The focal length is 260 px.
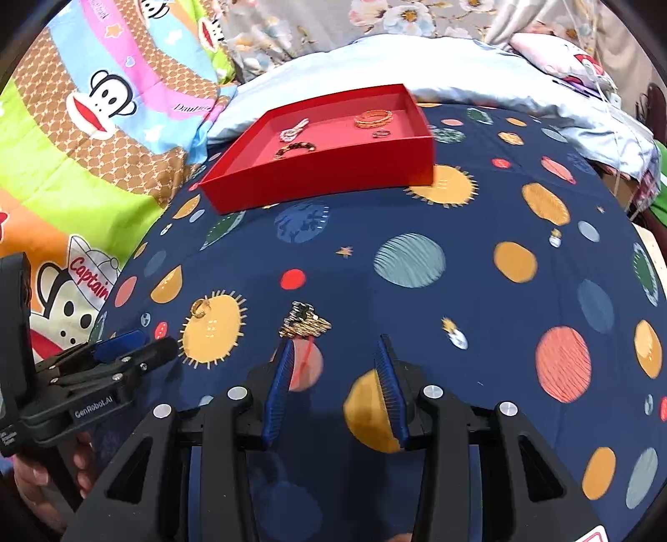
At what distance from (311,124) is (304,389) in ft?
1.347

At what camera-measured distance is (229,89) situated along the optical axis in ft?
2.093

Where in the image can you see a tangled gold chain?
[306,323]

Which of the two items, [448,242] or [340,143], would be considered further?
[340,143]

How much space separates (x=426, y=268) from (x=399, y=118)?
0.937 feet

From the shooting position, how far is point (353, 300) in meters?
0.172

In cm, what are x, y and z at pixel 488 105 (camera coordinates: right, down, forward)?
(27.4, -31.3, 32.1)

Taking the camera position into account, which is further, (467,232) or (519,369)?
(467,232)

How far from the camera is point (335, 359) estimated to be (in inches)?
5.95

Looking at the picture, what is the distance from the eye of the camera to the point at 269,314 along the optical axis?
18.3cm

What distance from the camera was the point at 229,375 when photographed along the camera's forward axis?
16.1 centimetres

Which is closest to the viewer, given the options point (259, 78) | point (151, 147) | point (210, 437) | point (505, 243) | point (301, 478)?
point (210, 437)

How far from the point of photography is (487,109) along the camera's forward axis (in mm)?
313

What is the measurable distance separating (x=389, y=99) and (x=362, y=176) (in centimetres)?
24.0

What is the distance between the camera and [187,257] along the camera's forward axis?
9.93 inches

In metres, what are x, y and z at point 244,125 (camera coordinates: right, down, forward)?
(-0.180, -0.309, 0.426)

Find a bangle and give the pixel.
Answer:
(374,118)

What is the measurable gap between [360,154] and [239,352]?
18.4 cm

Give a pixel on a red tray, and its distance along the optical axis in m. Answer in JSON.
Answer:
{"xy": [317, 184], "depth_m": 0.232}

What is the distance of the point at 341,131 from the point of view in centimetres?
33.7
